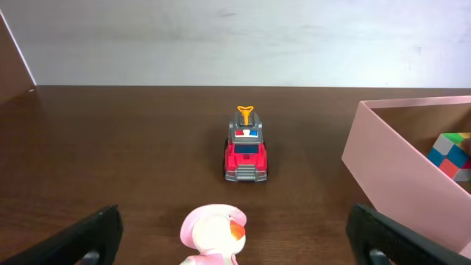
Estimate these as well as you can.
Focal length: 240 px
Identify which of the colored cube @ <449, 157> and the toy truck @ <246, 161> is farther from the gripper's fingertips.
the colored cube

Taking the colored cube @ <449, 157> as the reference point, is the pink duck toy @ <213, 231> to the right or to the left in the picture?
left

quick depth q: does the colored cube @ <449, 157> need to go farther from the cam or closer to the cam to get to the pink duck toy @ <213, 231>?
closer

On screen, is the pink duck toy @ <213, 231> positioned down or up compared with the colored cube @ <449, 157>?
down

